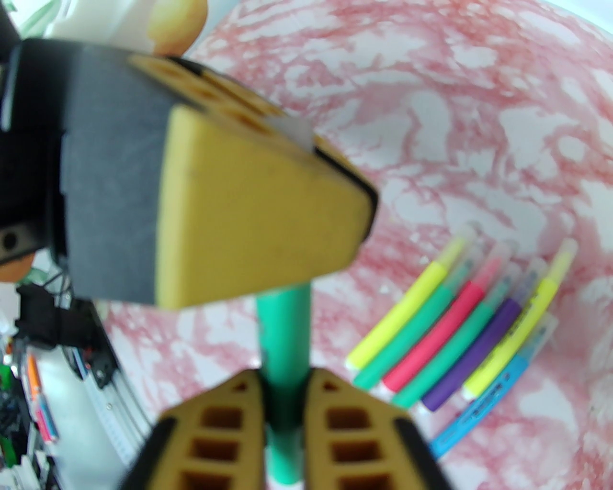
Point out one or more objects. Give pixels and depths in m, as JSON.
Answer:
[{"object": "green pen", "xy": [282, 325], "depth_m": 0.077}]

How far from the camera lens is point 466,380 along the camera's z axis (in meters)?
0.166

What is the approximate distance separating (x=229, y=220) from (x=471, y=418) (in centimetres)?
20.6

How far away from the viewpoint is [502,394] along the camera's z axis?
14.6 centimetres

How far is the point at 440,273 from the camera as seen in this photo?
198 millimetres

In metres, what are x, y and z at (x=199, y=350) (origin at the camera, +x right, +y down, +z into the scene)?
(-0.087, 0.118, 0.297)

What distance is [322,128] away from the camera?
1.000 ft

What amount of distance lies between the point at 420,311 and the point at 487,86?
8.32 inches

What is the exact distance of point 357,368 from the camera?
0.205 metres

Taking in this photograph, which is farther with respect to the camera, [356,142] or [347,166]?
[356,142]

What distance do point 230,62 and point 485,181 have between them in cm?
40.3

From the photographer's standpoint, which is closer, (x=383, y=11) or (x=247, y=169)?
(x=247, y=169)

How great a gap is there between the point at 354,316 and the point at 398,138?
0.505 feet

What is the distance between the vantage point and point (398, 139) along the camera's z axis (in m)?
0.259

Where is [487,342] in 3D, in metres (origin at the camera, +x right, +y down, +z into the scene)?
(0.129, 0.072, 0.165)

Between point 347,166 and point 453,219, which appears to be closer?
point 347,166

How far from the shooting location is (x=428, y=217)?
225 mm

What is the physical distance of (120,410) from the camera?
0.336 meters
